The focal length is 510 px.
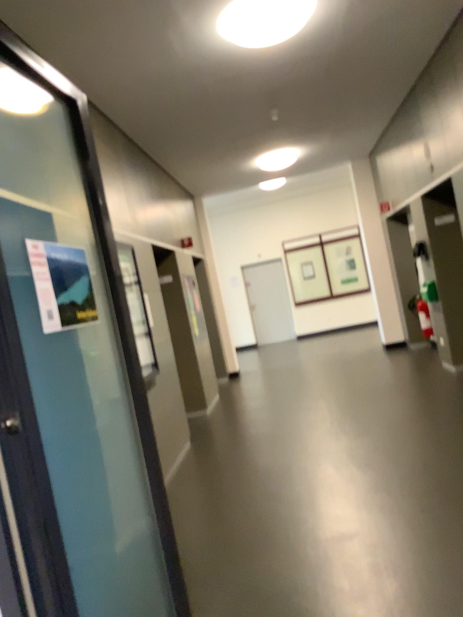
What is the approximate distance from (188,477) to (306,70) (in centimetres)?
346

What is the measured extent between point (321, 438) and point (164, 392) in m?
1.43

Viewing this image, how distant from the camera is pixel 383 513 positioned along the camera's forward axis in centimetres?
292

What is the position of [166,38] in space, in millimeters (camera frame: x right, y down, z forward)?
(-421, -1711, 3246)

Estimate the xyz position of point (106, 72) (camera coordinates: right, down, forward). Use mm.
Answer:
(-885, -1645, 3570)

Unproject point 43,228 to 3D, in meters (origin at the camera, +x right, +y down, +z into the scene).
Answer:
(-0.62, -0.26, 1.68)

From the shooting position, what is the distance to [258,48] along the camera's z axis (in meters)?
3.60

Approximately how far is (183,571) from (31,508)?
5.52 ft

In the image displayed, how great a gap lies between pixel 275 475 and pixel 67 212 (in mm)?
2689

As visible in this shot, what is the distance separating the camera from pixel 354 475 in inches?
140

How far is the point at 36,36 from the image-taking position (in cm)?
294

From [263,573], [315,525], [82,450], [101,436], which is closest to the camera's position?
[82,450]

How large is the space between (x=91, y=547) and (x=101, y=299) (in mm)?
911

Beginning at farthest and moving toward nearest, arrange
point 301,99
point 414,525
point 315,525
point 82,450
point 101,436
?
1. point 301,99
2. point 315,525
3. point 414,525
4. point 101,436
5. point 82,450

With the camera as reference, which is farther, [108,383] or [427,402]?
[427,402]

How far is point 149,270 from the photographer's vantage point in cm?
476

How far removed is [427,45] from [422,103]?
84 centimetres

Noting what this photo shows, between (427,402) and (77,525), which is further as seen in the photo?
(427,402)

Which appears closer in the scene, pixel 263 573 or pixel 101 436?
pixel 101 436

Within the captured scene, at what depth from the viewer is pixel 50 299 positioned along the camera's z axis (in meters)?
1.64

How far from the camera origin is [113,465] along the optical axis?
80.0 inches

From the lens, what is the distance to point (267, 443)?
4.59m

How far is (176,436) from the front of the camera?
460cm
